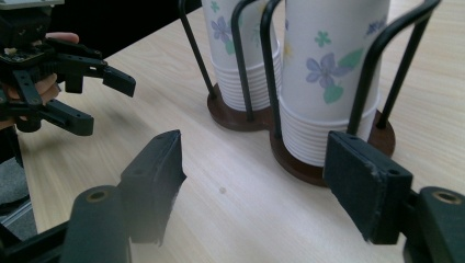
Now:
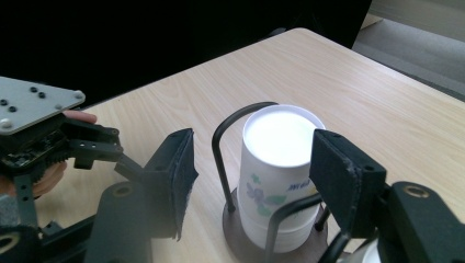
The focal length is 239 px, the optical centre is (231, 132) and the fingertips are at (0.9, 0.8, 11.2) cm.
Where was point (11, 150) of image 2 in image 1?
[6, 44]
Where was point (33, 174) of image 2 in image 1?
[30, 73]
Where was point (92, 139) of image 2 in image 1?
[78, 54]
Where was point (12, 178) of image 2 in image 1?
[12, 71]
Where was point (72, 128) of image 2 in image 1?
[57, 45]
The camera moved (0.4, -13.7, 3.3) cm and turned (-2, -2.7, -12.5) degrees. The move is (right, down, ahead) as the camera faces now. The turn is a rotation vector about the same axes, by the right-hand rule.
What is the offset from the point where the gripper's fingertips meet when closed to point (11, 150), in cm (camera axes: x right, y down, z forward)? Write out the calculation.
Same point in image 1: (6, 44)
Lens distortion: small
Without the rotation = (6, 44) rotated by (2, 2.7, 12.5) degrees = (47, -6)
Parallax in y = -6 - 150 = -156 px
Pixels from centre = -6 - 132 = -138 px
Depth = (focal length * move down - pixels from centre * move ahead) / parallax = (239 * (-13.7) - (-138) * 3.3) / (-156) = (-3274.3 - (-455.4)) / (-156) = -2818.9 / (-156) = 18.1 cm
Right of the camera = (x - centre x) * depth / focal length = (11 - 231) * 18.1 / 239 = -16.7 cm
Down from the camera = (y - centre y) * depth / focal length = (150 - 132) * 18.1 / 239 = 1.4 cm
Offset = (right, down, depth) - fingertips = (-16.7, 1.4, 18.1) - (0.9, 0.8, 11.2) = (-17.6, 0.6, 6.9) cm
If I closed now, would that point be between the fingertips? no
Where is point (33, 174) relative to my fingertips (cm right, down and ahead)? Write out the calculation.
Same point in image 1: (30, 73)
Lens distortion: small
Without the rotation = (30, 73) rotated by (2, 2.7, 12.5) degrees = (64, 26)
Parallax in y = 26 - 174 = -148 px
Pixels from centre = 26 - 132 = -106 px
Depth = (focal length * move down - pixels from centre * move ahead) / parallax = (239 * (-13.7) - (-106) * 3.3) / (-148) = (-3274.3 - (-349.8)) / (-148) = -2924.5 / (-148) = 19.8 cm
Right of the camera: about -16.6 cm
Down from the camera: about 3.6 cm
Offset = (right, down, depth) - fingertips = (-16.6, 3.6, 19.8) - (0.9, 0.8, 11.2) = (-17.5, 2.8, 8.6) cm
If I closed now, would that point be between the fingertips? no
